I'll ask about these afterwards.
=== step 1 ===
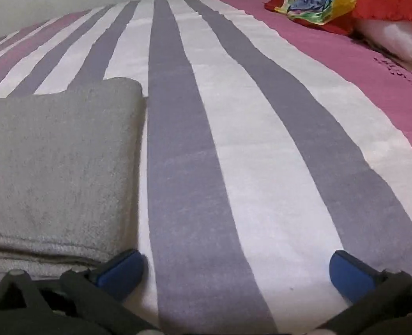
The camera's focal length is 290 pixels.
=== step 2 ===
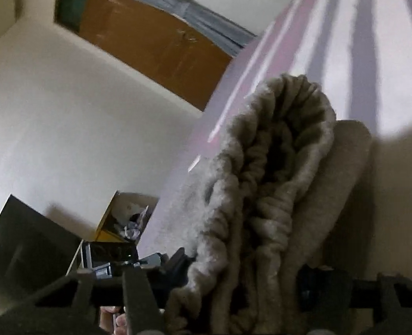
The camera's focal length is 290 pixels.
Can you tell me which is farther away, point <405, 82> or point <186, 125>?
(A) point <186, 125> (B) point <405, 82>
(A) point <186, 125>
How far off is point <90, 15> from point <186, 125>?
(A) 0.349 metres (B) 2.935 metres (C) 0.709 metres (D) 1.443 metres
(D) 1.443 metres
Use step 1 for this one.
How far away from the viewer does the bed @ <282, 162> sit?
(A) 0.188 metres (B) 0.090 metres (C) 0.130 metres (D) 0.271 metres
(A) 0.188 metres
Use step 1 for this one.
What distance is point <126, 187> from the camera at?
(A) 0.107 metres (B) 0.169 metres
(B) 0.169 metres
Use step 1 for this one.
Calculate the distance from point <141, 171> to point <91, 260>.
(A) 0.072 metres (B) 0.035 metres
(A) 0.072 metres
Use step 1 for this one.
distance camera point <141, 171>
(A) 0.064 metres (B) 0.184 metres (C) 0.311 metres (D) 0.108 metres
(B) 0.184 metres
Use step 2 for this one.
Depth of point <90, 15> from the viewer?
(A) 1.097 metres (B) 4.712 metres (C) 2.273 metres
(C) 2.273 metres
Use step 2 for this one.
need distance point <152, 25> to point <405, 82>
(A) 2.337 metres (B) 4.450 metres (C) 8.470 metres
(A) 2.337 metres
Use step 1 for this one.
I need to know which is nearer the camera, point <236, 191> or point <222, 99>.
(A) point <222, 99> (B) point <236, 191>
(B) point <236, 191>
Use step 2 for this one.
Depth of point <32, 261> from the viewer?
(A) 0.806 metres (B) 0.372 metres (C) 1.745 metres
(C) 1.745 metres
